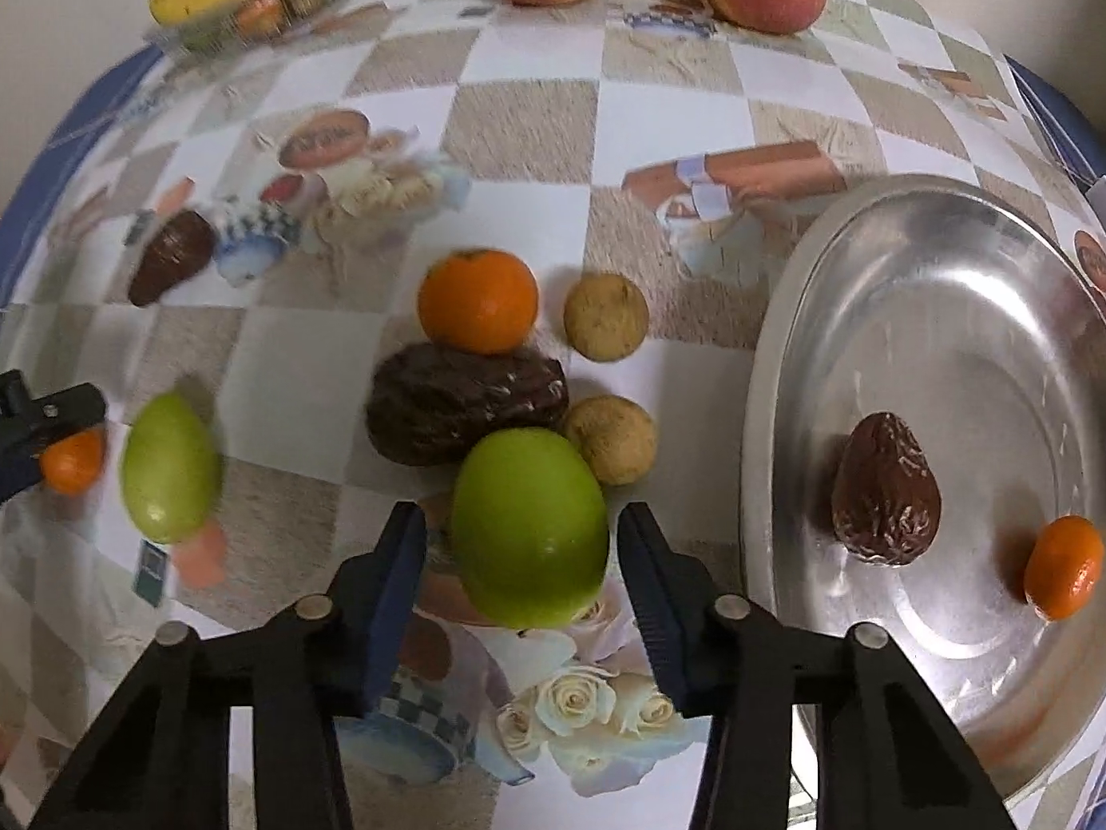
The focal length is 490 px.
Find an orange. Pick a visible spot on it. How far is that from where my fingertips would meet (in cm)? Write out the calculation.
Where the fingertips would meet: at (520, 524), depth ≈ 12.9 cm
Orange: at (477, 299), depth ≈ 13.0 cm
Ahead = object depth − fingertip depth = 13.0 − 12.9 = 0.1 cm
Right of the fingertips ≈ -1.2 cm
Down from the fingertips ≈ -6.1 cm
Straight-line distance = √(ahead² + right² + down²) = √(0.1² + (-1.2)² + (-6.1)²) = 6.2 cm
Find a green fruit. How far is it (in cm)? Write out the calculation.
Pixel: (529, 512)
Edge pixels: (451, 536), (606, 520)
Size in the image = √((606 − 451)² + (536 − 520)²) = 156 px
Real size ≈ 3.6 cm
Depth = focal length × real size ÷ size in the image = 490 × 3.6 ÷ 156 = 11.3 cm
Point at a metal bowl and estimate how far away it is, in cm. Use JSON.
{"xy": [920, 303], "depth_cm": 13.7}
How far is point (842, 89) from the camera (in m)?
0.171
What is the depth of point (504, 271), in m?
0.134
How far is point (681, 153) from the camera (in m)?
0.169
